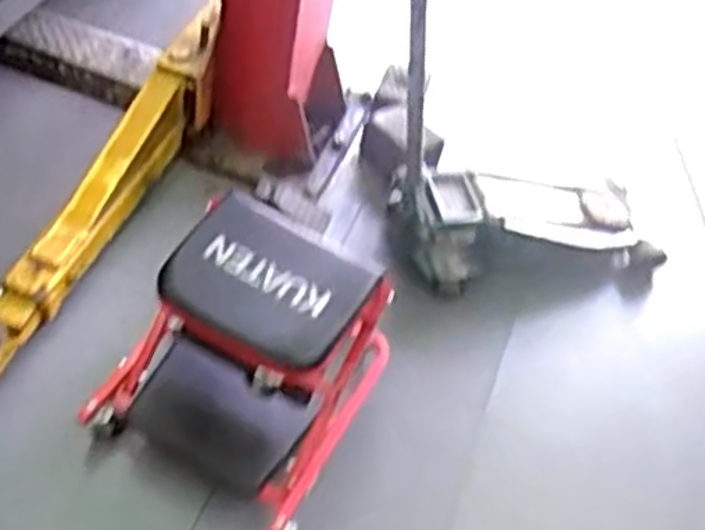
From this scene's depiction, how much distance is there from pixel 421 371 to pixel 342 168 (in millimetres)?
628

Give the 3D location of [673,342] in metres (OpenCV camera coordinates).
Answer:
(0.722, 0.172, 2.114)

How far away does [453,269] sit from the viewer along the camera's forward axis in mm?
2026

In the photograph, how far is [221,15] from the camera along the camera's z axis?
6.843 feet

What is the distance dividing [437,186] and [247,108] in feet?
1.589

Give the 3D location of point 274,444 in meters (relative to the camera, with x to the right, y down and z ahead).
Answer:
(-0.142, 0.320, 1.587)

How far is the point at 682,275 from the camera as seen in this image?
225.0cm

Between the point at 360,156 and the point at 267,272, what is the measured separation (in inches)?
33.59

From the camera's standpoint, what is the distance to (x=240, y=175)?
218.4cm

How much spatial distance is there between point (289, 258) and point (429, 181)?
0.574 meters

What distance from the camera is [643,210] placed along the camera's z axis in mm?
2342

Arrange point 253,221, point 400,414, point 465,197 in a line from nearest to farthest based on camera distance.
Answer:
point 253,221 → point 400,414 → point 465,197

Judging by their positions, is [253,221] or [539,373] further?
[539,373]

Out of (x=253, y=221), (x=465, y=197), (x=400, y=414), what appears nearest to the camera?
(x=253, y=221)

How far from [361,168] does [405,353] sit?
565 millimetres

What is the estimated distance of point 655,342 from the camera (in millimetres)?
2109

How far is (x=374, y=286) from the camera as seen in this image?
1550 mm

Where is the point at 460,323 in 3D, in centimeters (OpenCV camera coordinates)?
(24.2, 13.3, 207.6)

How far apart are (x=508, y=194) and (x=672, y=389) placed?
1.812 ft

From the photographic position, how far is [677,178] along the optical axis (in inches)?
99.16

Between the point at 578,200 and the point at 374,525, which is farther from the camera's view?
the point at 578,200

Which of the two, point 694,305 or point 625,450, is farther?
point 694,305

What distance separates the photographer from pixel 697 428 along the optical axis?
198.6 cm
